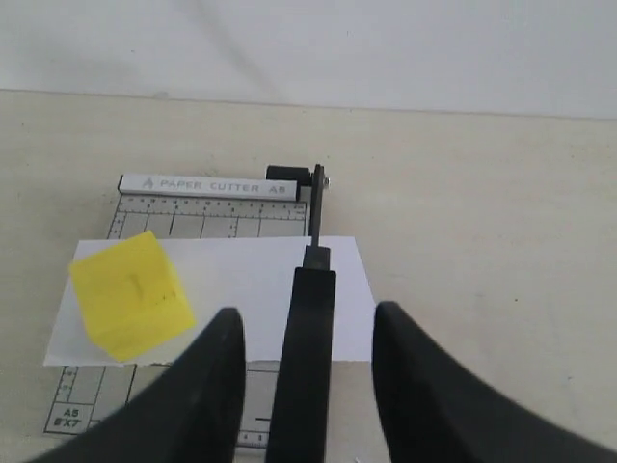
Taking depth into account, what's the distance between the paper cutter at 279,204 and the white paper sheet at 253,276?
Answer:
7.3 cm
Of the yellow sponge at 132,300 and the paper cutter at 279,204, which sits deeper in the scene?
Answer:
the paper cutter
